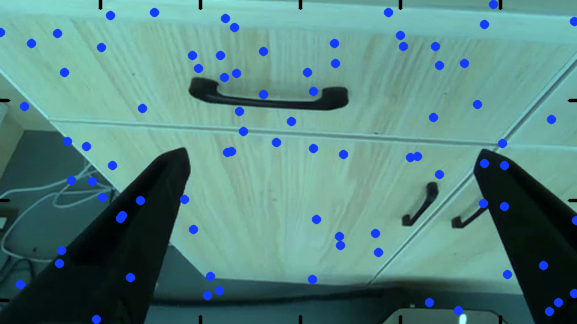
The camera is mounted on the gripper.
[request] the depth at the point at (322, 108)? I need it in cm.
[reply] 30.0 centimeters
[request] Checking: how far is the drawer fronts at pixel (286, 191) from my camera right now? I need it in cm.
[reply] 47.1 centimeters
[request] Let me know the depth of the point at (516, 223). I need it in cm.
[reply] 10.3 centimeters
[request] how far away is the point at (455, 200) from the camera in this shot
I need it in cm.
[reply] 46.1 centimeters
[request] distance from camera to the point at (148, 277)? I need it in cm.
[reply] 10.0 centimeters
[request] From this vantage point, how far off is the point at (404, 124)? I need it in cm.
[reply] 33.4 centimeters
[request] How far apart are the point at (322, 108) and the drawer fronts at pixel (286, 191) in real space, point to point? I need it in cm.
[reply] 19.0 centimeters
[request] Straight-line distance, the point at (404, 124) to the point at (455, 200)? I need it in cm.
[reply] 18.4 centimeters
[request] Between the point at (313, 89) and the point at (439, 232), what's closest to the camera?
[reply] The point at (313, 89)
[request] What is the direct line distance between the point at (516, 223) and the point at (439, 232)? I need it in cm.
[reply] 49.9 centimeters
